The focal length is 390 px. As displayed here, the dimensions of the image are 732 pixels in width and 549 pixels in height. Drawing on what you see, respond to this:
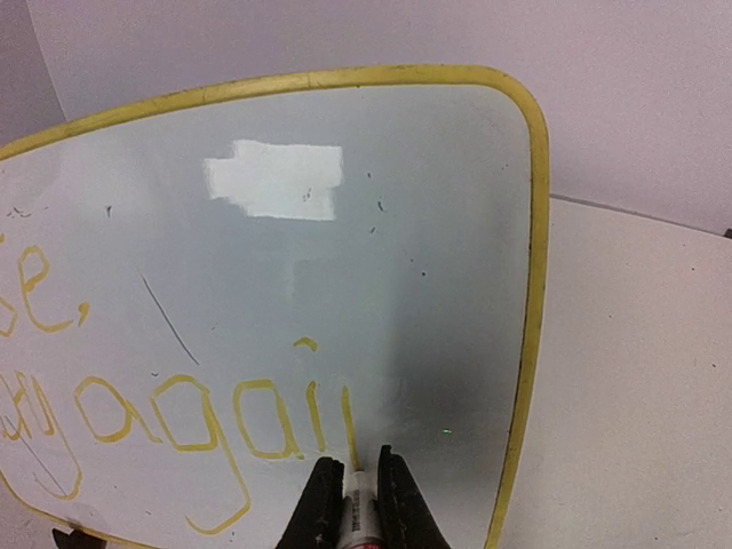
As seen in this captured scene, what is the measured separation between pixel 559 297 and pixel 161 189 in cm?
29.8

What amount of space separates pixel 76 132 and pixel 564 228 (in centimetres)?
39.5

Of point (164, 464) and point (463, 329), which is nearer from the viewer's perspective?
point (463, 329)

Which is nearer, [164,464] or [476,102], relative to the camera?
[476,102]

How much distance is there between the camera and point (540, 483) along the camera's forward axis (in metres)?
0.197

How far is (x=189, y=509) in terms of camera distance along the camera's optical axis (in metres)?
0.143

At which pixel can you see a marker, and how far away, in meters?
(357, 512), 0.076 meters

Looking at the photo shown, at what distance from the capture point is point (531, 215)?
0.348 feet

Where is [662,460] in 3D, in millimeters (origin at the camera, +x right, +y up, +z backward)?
(205, -124, -189)

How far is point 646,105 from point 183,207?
0.450m

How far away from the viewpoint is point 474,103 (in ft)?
0.323

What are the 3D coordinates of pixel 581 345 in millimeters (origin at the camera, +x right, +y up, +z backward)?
(169, -53, -262)

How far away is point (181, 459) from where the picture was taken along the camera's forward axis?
0.446 ft

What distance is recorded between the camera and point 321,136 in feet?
0.339

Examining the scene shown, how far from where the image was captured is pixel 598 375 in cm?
24.3

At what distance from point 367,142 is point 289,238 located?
0.035m

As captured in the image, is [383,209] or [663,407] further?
[663,407]

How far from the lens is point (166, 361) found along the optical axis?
0.125m
